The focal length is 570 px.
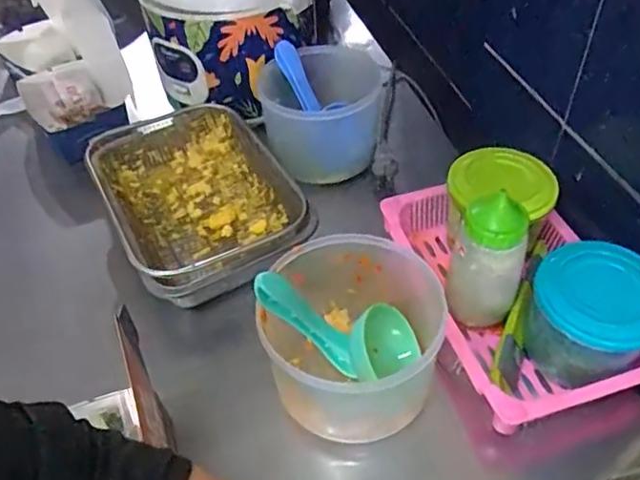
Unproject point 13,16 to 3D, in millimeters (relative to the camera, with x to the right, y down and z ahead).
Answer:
(-683, -498, 1275)

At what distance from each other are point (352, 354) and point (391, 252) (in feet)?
0.357

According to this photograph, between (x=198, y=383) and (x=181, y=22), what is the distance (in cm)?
48.9

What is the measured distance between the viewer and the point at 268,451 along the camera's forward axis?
1.862 feet

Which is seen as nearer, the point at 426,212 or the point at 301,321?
the point at 301,321

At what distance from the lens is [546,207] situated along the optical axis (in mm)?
606

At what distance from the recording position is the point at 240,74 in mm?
825

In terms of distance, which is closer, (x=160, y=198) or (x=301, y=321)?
(x=301, y=321)

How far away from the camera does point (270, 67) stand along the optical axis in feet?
2.690

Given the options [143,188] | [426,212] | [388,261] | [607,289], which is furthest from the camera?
[143,188]

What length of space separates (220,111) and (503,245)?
1.555 feet

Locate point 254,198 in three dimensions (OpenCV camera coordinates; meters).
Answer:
(-0.088, -0.055, 0.761)

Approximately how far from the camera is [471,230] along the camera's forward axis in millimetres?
547

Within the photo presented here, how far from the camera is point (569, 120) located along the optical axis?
2.084 ft

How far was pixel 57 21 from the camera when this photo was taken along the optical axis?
3.575 ft

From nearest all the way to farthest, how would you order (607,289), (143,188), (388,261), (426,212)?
(607,289) < (388,261) < (426,212) < (143,188)

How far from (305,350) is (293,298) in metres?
0.121

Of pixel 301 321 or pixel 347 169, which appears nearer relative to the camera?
pixel 301 321

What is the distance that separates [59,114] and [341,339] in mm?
670

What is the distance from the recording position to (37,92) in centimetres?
99.2

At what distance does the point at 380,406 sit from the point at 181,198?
16.16 inches

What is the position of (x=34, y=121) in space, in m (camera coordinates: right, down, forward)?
(-0.485, -0.201, 0.971)

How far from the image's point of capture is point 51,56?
113.4cm
